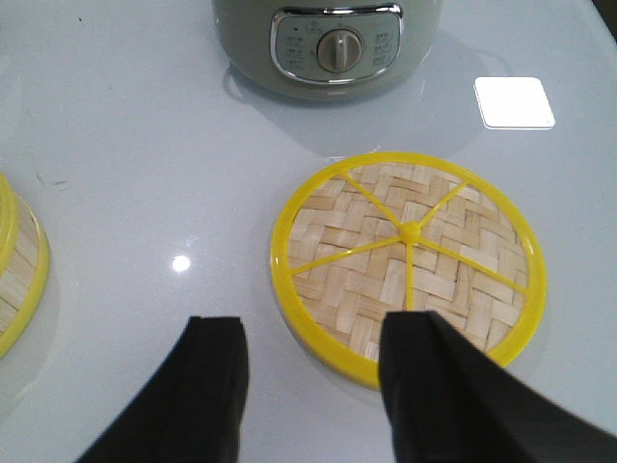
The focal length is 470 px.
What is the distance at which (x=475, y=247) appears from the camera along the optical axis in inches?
14.87

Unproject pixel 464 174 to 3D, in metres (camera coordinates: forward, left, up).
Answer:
(0.435, -0.145, 0.042)

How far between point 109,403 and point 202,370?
0.296 meters

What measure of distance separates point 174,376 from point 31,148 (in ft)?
1.554

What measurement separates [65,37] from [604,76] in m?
0.636

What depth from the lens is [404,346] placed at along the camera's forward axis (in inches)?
3.93

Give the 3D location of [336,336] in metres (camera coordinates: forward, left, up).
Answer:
(0.346, -0.023, -0.084)

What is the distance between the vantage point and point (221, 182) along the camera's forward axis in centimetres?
45.6

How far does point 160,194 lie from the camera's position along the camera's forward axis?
1.466 feet

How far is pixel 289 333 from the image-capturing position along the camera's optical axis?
371 mm

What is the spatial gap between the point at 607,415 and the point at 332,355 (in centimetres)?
20.0

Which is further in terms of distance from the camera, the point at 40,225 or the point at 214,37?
the point at 214,37

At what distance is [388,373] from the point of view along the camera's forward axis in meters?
0.103

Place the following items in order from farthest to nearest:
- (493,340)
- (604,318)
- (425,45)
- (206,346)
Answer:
(425,45) → (604,318) → (493,340) → (206,346)

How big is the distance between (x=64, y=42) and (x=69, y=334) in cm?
37.9

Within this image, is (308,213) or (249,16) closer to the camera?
(308,213)

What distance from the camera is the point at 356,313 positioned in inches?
13.81

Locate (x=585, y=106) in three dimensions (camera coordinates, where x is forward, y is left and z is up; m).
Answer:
(0.517, -0.303, 0.123)

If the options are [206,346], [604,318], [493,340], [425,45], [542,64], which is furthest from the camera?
[542,64]

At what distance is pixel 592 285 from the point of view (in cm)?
39.7

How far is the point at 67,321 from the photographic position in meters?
0.375

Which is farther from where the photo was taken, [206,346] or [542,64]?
[542,64]

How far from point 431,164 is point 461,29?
252mm
